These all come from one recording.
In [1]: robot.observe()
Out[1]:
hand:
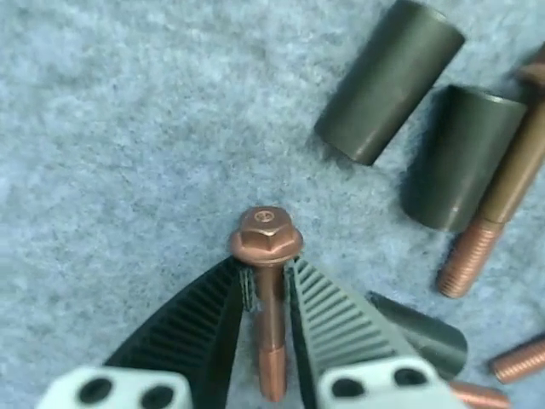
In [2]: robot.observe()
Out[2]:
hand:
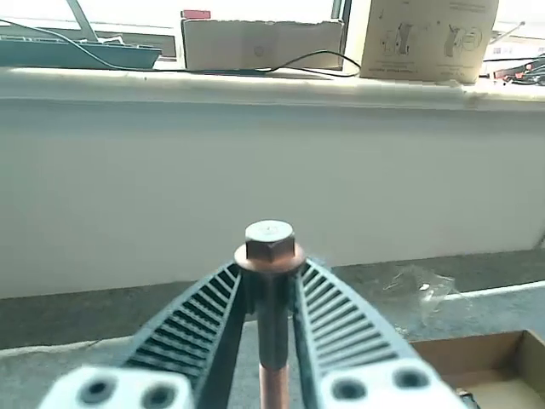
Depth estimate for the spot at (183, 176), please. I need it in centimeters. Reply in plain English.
About 46.6cm from the camera.
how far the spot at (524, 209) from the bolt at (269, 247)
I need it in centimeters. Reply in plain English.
It comes to 68.4cm.
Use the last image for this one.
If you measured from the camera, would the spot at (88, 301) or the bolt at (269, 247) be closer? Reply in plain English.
Closer: the bolt at (269, 247)
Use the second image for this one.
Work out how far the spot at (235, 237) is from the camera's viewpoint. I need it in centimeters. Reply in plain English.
Estimated at 51.2cm.
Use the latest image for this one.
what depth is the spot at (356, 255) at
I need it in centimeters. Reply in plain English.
57.8cm.
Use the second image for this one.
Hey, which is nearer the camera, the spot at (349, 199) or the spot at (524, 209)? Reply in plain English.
That's the spot at (349, 199).
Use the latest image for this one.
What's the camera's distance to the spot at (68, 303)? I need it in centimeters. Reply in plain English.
The spot at (68, 303) sits about 49.5cm away.
